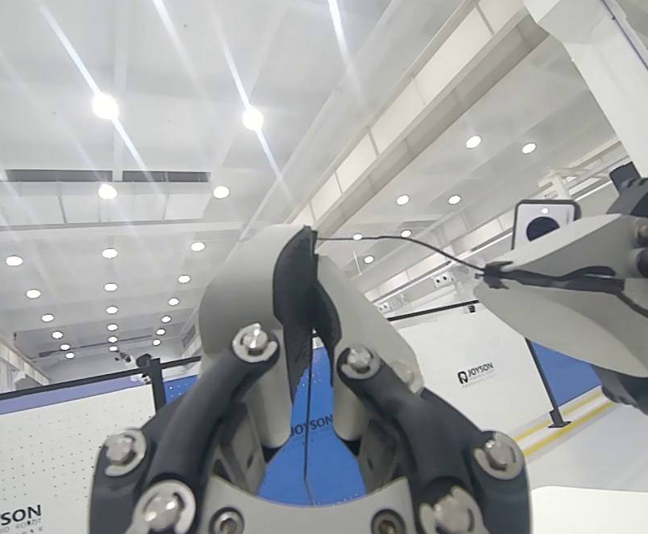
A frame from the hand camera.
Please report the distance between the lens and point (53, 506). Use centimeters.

124.2 cm

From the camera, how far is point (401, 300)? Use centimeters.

670.5 cm

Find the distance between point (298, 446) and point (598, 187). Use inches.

199.6 in

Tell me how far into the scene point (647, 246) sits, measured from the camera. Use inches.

6.0 in

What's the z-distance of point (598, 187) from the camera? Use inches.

191.7 in

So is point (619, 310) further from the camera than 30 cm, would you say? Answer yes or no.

no

